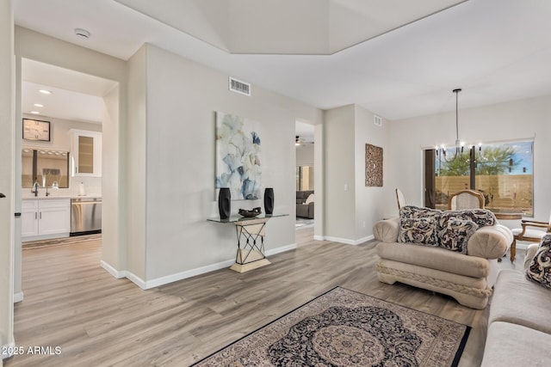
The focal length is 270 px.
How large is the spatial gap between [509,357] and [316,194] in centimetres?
460

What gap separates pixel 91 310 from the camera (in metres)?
2.45

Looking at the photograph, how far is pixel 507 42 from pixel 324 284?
11.0 ft

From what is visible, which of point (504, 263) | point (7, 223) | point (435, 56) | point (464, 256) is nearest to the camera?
point (7, 223)

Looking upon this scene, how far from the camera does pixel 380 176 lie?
605 centimetres

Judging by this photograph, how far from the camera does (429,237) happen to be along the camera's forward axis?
9.66 ft

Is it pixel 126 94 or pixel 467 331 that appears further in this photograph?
pixel 126 94

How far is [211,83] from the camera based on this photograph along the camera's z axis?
358 centimetres

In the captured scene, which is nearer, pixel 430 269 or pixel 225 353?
pixel 225 353

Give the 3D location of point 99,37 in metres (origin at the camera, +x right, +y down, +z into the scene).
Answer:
(-1.85, -1.54, 2.81)

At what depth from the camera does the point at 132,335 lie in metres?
2.06

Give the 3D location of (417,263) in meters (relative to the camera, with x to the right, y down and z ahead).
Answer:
(1.52, 0.85, 2.86)

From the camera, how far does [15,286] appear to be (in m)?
2.61

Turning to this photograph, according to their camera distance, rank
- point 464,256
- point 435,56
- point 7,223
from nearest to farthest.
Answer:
point 7,223 → point 464,256 → point 435,56

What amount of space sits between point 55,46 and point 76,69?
0.26 metres

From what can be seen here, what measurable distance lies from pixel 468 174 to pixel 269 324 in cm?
552

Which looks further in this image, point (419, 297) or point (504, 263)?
point (504, 263)

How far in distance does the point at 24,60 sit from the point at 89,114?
3.38 metres

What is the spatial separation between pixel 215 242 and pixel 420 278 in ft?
8.16

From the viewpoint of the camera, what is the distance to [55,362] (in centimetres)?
175

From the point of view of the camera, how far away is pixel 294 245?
4.85m

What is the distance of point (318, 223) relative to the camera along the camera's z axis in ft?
18.4

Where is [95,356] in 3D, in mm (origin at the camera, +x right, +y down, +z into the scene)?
(-1220, 1171, 1812)
